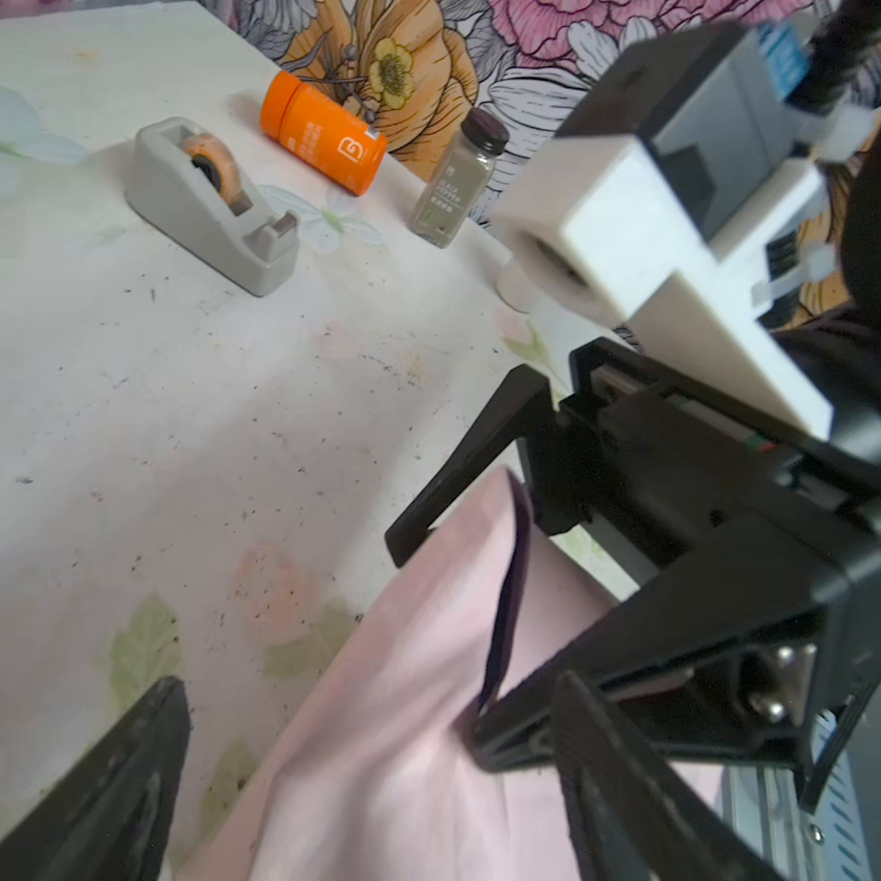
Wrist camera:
the grey tape dispenser at [213, 202] L-R distance from jaws: left 10.1 cm
forward gap from the jaw tips along the gripper's axis to the grey tape dispenser at [213, 202]: 29.3 cm
